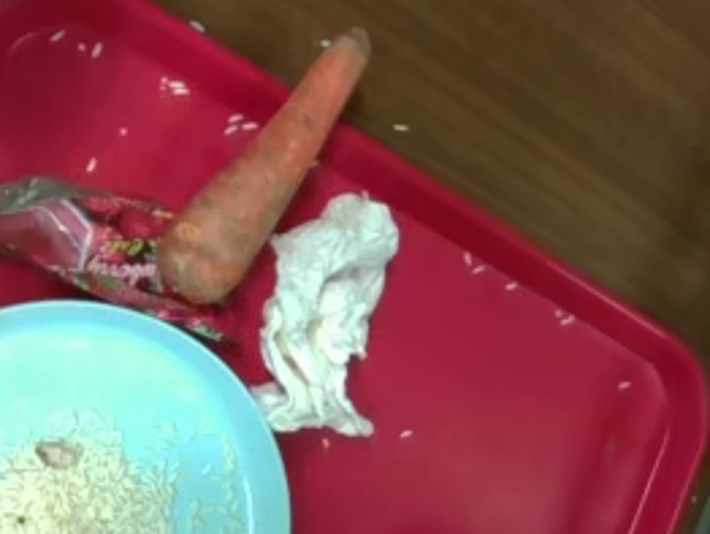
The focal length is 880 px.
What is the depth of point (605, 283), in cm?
45.0
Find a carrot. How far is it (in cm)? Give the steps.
Location: (223, 229)
Opposite edges: (179, 291), (361, 31)
Size in the image = sqrt((361 - 179)**2 + (291 - 31)**2) = 317 px
Real size ~ 12.9 cm
Depth = focal length * real size / size in the image = 880 * 12.9 / 317 = 35.8 cm
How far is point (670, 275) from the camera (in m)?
0.47
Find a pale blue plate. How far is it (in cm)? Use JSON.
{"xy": [36, 359], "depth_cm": 34.1}
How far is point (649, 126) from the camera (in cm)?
45.7
